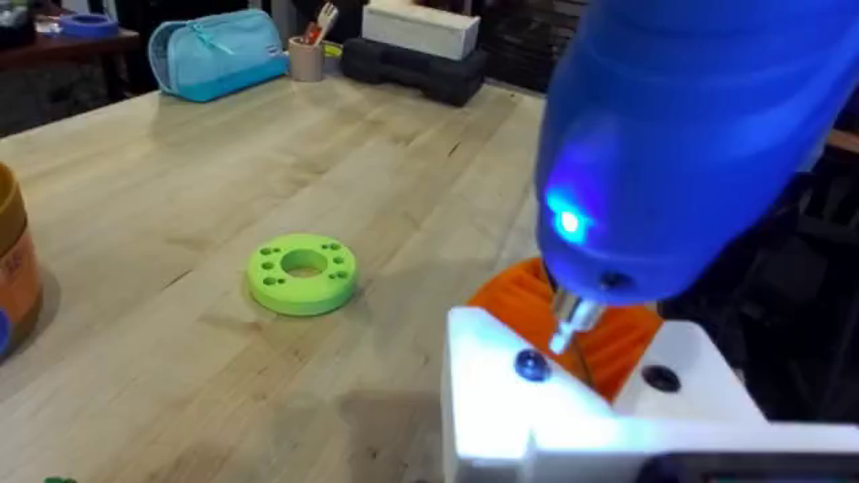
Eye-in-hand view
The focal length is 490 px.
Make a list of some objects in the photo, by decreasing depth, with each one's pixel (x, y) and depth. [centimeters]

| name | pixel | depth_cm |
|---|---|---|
| blue tape roll | [77, 24] | 124.2 |
| white box | [432, 31] | 85.0 |
| black case | [440, 79] | 83.2 |
| beige cup | [306, 61] | 82.6 |
| light blue pouch | [208, 58] | 69.4 |
| green ring | [269, 279] | 39.3 |

